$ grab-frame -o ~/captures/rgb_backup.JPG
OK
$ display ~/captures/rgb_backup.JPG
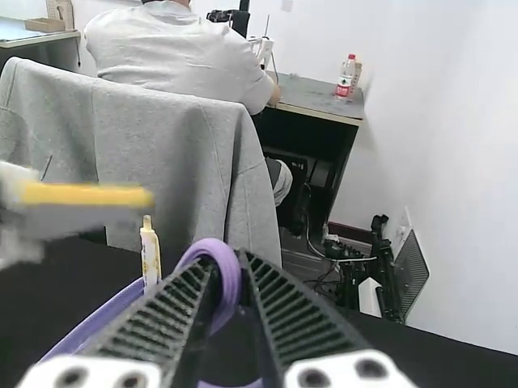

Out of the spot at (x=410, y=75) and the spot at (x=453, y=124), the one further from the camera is the spot at (x=410, y=75).
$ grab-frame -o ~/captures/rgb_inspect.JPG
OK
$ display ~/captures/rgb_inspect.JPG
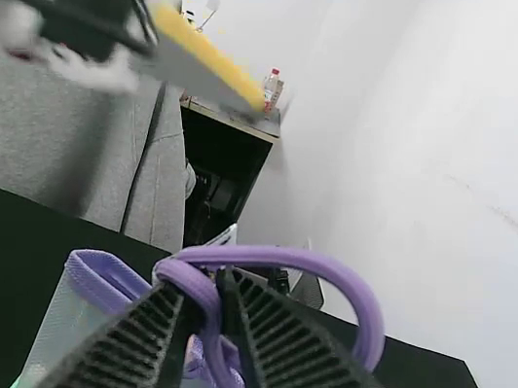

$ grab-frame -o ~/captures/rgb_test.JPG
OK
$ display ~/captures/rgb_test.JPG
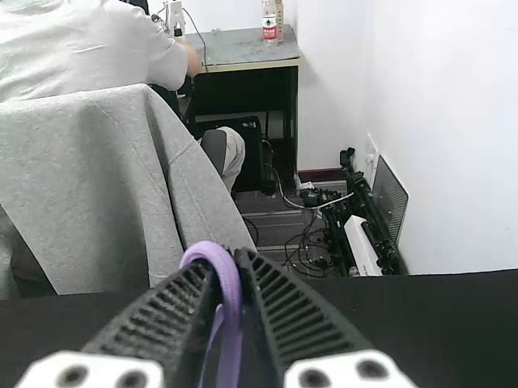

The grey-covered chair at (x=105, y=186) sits 59 cm from the camera.
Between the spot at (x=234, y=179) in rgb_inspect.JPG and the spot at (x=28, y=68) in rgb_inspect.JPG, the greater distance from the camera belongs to the spot at (x=234, y=179) in rgb_inspect.JPG.
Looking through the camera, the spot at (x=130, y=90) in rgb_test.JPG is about 53 cm away.
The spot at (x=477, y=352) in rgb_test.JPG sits 40 cm from the camera.
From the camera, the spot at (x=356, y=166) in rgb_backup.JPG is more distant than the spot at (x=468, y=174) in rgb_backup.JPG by 64 cm.
